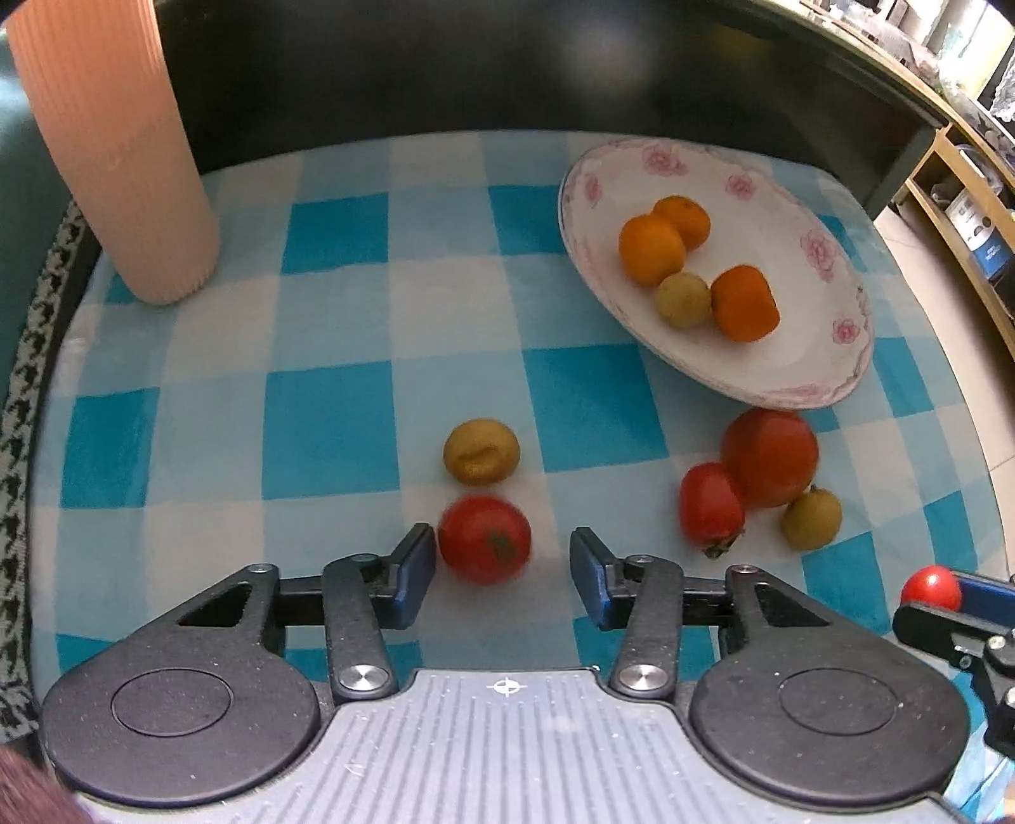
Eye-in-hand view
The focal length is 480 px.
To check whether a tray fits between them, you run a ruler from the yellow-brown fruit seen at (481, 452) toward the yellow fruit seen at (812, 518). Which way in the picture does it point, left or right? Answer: Right
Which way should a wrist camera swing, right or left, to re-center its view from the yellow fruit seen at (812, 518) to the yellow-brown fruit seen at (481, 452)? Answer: Left
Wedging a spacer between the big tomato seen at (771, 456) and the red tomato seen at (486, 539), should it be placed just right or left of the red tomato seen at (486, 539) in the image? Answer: Right
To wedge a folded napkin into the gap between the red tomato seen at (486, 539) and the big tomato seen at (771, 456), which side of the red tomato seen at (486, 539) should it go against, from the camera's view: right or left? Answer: Right
